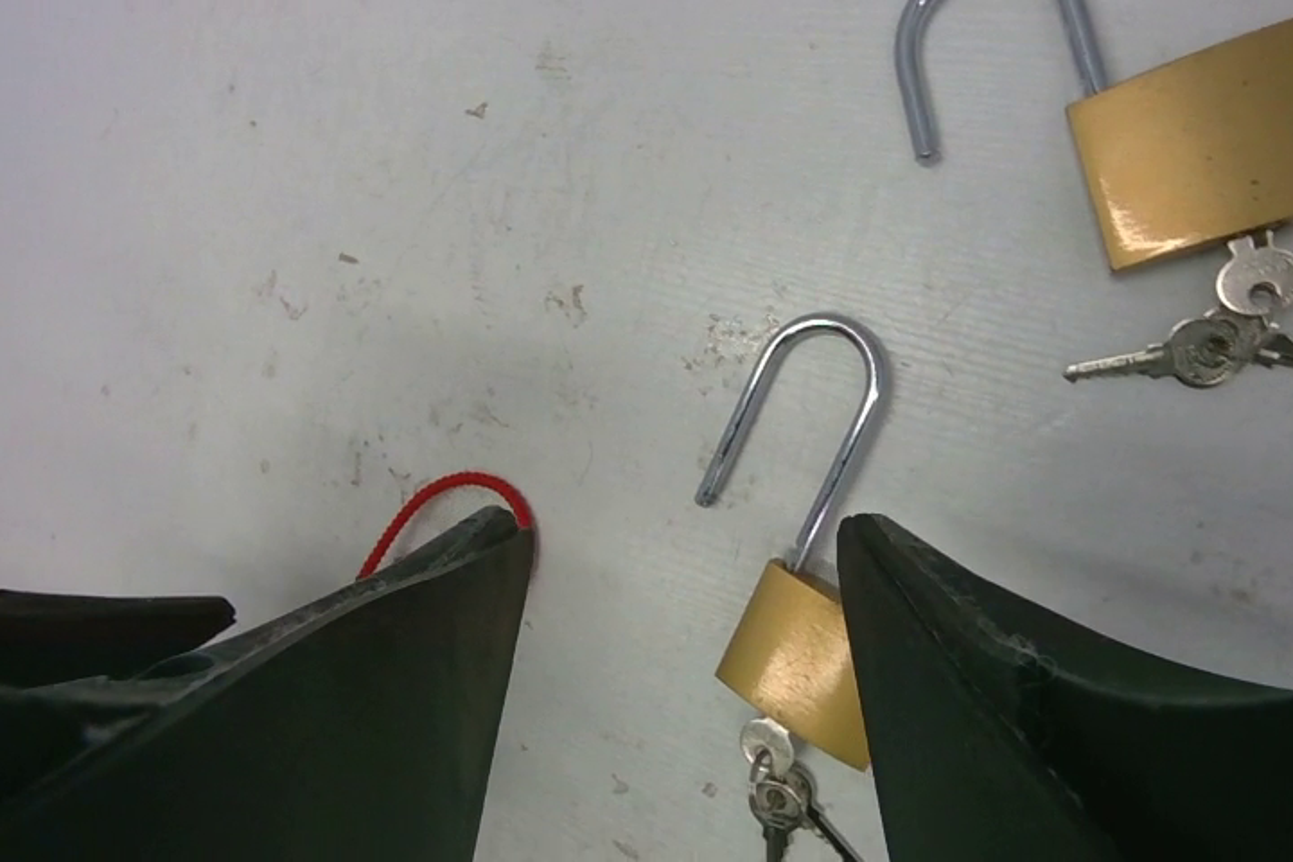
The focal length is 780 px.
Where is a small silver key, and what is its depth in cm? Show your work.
Pixel: (1263, 277)
Edges: (1229, 248), (1287, 306)
Span in the image = √((1287 − 1229)² + (306 − 248)²) = 82 px
True span ≈ 2.1 cm
Distance from the camera = focal length × true span / span in the image = 780 × 2.1 / 82 = 20.0 cm
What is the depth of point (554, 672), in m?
0.306
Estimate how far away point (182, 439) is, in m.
0.403
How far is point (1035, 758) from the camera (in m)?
0.068
